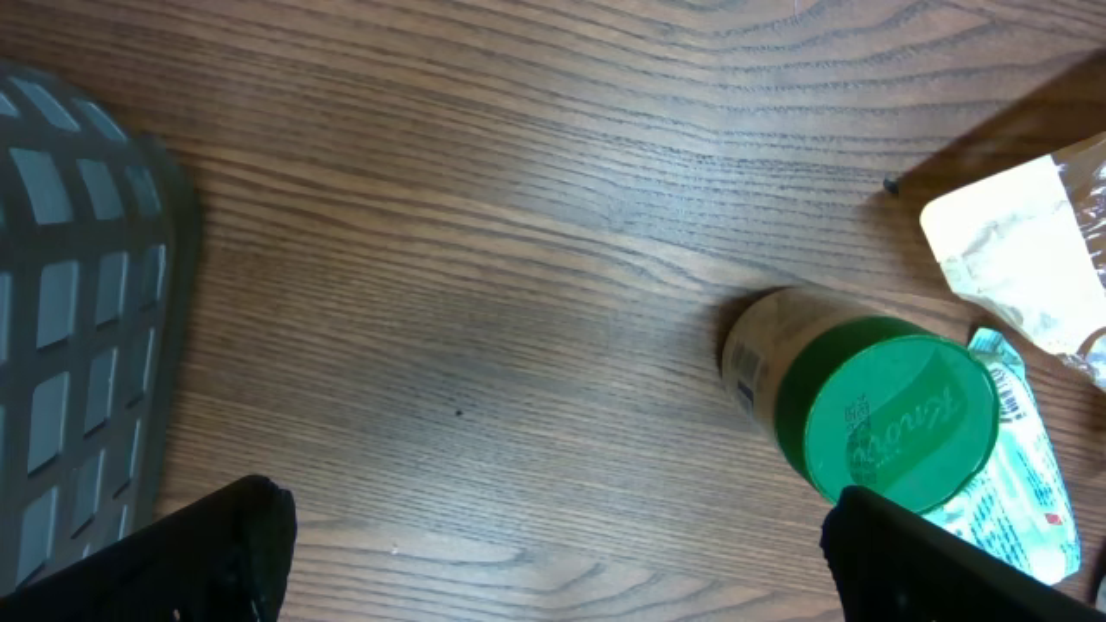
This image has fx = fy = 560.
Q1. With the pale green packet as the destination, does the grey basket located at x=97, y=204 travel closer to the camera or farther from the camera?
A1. farther

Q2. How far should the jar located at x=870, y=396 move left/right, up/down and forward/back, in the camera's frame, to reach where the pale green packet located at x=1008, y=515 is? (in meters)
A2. right 0.104, down 0.065, forward 0.072

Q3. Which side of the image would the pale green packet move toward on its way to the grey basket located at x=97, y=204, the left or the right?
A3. left

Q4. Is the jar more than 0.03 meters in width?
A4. yes

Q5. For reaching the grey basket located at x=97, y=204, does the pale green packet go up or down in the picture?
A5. up

